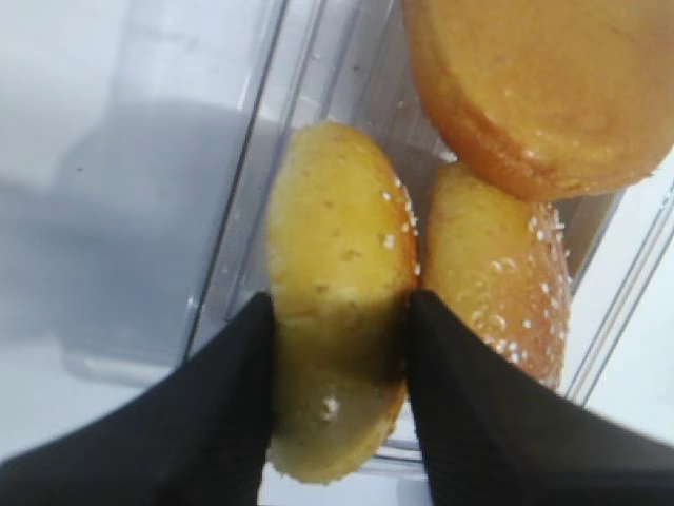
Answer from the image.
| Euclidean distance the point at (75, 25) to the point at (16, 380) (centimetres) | 12.0 |
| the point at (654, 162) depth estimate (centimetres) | 13.0 |
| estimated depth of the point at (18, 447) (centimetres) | 18.8 |
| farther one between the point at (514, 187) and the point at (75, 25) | point at (75, 25) |
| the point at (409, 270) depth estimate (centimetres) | 11.4 |
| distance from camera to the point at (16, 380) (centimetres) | 17.9 |
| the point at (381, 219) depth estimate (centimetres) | 10.7 |
